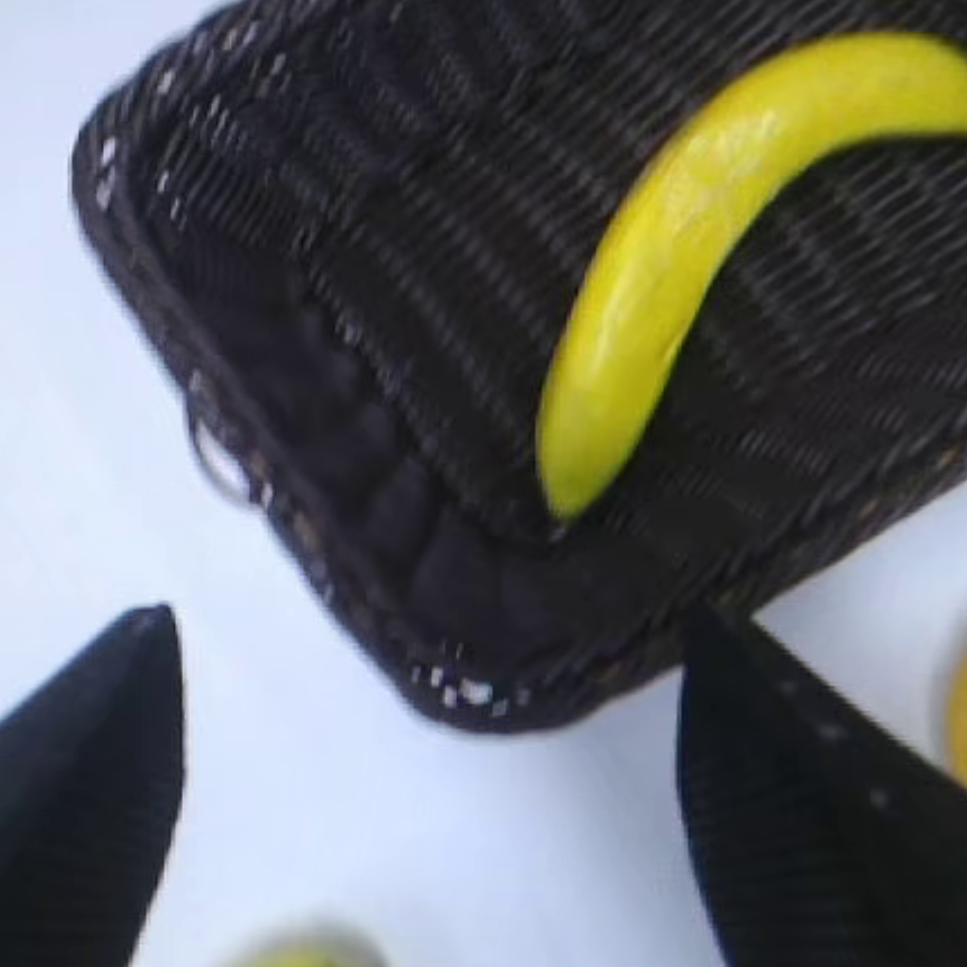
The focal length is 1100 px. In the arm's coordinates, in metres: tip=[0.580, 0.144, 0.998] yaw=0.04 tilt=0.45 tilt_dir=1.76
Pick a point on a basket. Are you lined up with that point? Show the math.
Basket: pixel (275, 448)
Going straight down, the gripper lands at: (466, 569)
Error right in the picture ~ -0.048 m
Error up in the picture ~ 0.032 m
Picture right, in the arm's axes = (cos(yaw), sin(yaw)) = (cos(0.04), sin(0.04)) = (0.999, 0.040)
Picture up, in the arm's axes = (-sin(yaw), cos(yaw)) = (-0.040, 0.999)
Move = error right * picture right + error up * picture up = -0.048 * (0.999, 0.040) + 0.032 * (-0.040, 0.999) = (-0.049, 0.030) m
New position = tip + move = (0.580, 0.144) + (-0.049, 0.030) = (0.531, 0.174) m
Distance to move = sqrt((-0.049)**2 + 0.030**2) = 0.057 m
Lined up (within 0.02 m)? 0.057 >= 0.02, so no
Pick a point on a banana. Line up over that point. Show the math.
Banana: pixel (696, 226)
Going straight down, the gripper lands at: (466, 569)
Error right in the picture ~ 0.063 m
Error up in the picture ~ 0.095 m
Picture right, in the arm's axes = (cos(yaw), sin(yaw)) = (cos(0.04), sin(0.04)) = (0.999, 0.040)
Picture up, in the arm's axes = (-sin(yaw), cos(yaw)) = (-0.040, 0.999)
Move = error right * picture right + error up * picture up = 0.063 * (0.999, 0.040) + 0.095 * (-0.040, 0.999) = (0.059, 0.097) m
New position = tip + move = (0.580, 0.144) + (0.059, 0.097) = (0.639, 0.241) m
Distance to move = sqrt(0.059**2 + 0.097**2) = 0.114 m
Lined up to begin with (within 0.02 m)? 0.114 >= 0.02, so no
